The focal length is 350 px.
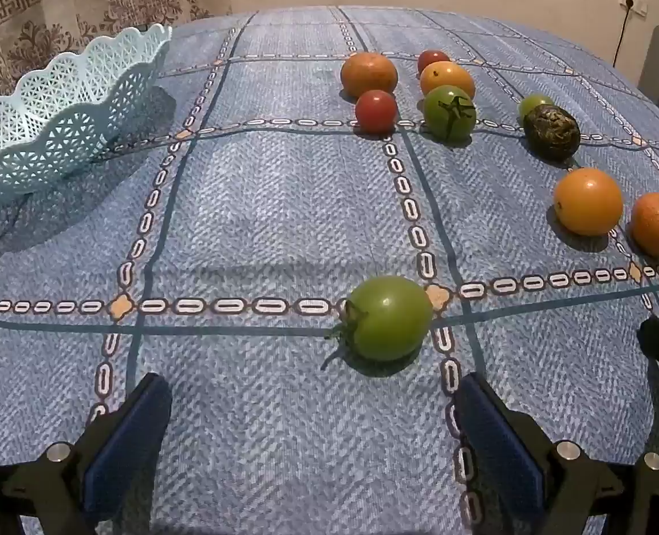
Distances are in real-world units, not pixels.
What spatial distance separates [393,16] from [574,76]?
259 mm

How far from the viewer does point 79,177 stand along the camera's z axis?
0.589 ft

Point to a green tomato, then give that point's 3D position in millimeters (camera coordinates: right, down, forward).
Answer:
(389,317), at (18, 15, 106)

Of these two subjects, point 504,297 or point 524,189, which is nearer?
point 504,297

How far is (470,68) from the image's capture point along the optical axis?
280 millimetres

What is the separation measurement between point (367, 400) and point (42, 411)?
0.128 meters

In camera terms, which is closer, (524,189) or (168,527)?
(168,527)

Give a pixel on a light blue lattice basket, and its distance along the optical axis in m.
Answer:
[54, 125], 0.120 m

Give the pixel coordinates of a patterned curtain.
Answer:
[0, 19]

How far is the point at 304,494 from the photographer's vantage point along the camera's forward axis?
92 millimetres

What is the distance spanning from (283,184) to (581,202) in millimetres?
151

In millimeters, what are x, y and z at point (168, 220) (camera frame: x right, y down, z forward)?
(-77, -23, 156)

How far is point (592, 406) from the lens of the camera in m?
0.103

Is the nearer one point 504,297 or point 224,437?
point 224,437

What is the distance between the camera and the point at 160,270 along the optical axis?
0.139 meters

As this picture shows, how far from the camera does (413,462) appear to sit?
98 mm

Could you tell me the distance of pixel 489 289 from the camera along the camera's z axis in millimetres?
135

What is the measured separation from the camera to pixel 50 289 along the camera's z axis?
131mm

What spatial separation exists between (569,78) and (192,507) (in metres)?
0.469

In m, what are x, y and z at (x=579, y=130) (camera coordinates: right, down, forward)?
(0.168, -0.093, 0.180)
